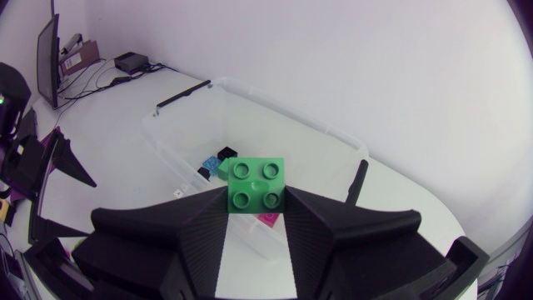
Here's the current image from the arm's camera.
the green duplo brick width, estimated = 3.0 cm
